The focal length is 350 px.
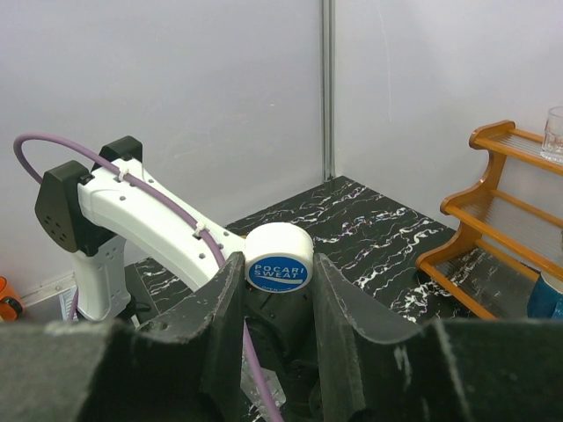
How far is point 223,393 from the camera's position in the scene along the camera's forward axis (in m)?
0.07

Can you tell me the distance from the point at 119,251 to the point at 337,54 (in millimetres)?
823

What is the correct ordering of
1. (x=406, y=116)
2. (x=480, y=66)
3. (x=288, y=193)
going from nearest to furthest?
(x=480, y=66)
(x=406, y=116)
(x=288, y=193)

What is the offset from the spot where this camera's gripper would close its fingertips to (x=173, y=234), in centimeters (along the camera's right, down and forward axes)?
(-9.5, -0.2, 14.9)

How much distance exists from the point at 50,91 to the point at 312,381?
728mm

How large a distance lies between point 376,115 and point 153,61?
57.9cm

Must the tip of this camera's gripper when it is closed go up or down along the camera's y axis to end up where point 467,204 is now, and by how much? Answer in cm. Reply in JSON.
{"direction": "up", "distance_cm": 4.1}

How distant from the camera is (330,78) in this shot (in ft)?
3.34

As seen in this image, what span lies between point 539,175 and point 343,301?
2.470ft

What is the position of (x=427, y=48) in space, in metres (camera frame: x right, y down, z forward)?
(0.314, -0.364, 0.749)

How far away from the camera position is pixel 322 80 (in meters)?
1.02

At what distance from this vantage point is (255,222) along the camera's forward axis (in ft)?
3.20

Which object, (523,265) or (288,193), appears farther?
(288,193)

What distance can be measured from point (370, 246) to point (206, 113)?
0.53m

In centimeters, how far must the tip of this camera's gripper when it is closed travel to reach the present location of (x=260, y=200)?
94.2

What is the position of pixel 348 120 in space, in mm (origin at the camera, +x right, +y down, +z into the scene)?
(193, -287, 1042)

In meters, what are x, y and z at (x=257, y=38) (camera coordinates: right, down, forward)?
(-0.070, -0.446, 0.864)

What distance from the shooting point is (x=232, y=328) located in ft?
0.29

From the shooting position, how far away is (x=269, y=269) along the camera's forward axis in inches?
5.38

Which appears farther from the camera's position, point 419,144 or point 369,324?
point 419,144

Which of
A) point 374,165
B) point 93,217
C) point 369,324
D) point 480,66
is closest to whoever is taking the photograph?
point 369,324

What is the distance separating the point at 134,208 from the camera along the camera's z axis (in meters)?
0.30

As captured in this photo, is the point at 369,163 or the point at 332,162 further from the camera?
the point at 332,162

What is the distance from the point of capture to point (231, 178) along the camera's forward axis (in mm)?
998

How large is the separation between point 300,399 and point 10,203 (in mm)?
734

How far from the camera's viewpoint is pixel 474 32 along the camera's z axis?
2.162 feet

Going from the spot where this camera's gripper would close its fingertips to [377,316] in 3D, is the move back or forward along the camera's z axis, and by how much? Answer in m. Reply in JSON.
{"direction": "back", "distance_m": 0.070}
